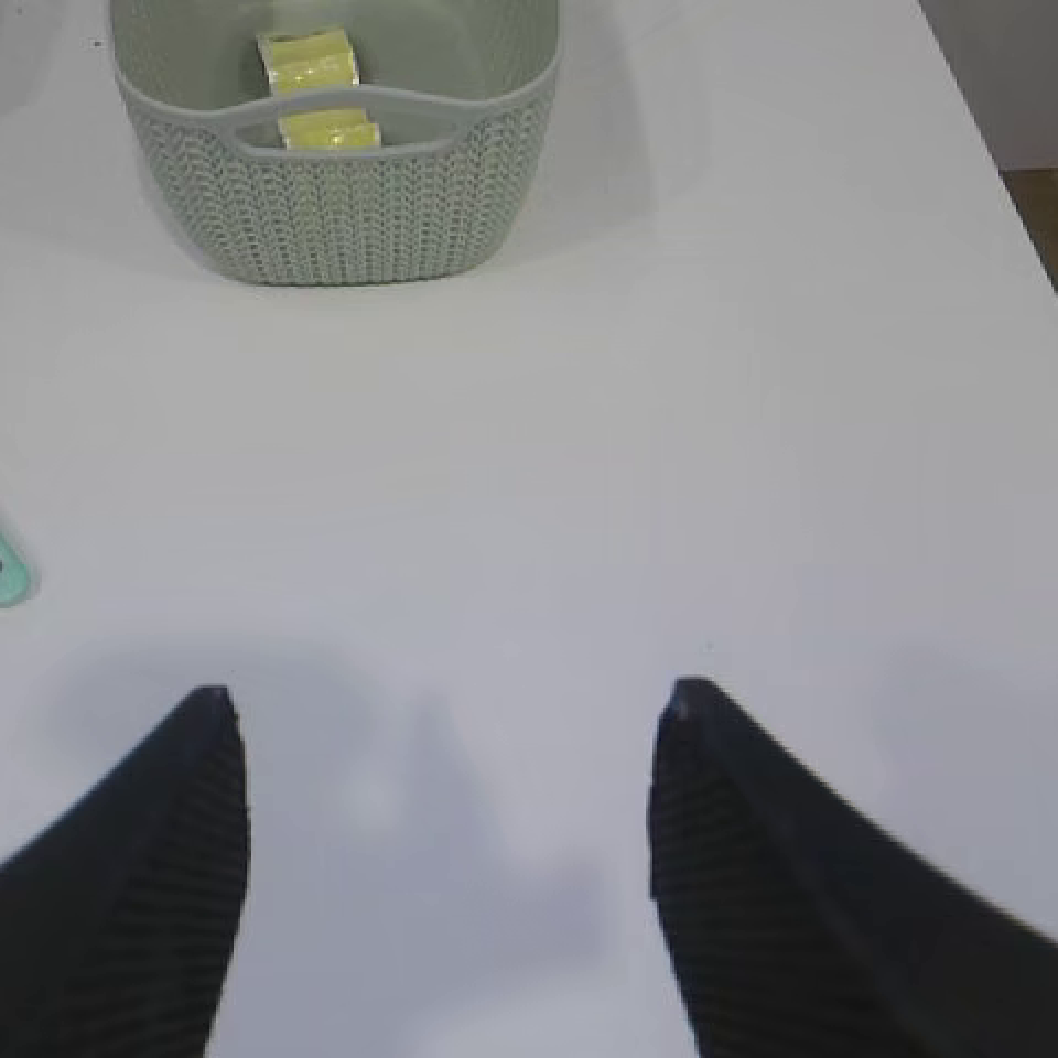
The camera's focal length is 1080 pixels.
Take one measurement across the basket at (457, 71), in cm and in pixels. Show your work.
Real size: about 13.3 cm
Edges: (142, 142), (541, 142)
Apparent size = 541 - 142 = 399 px
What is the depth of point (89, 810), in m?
0.090
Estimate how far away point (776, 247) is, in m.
0.437
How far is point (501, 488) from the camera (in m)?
0.373
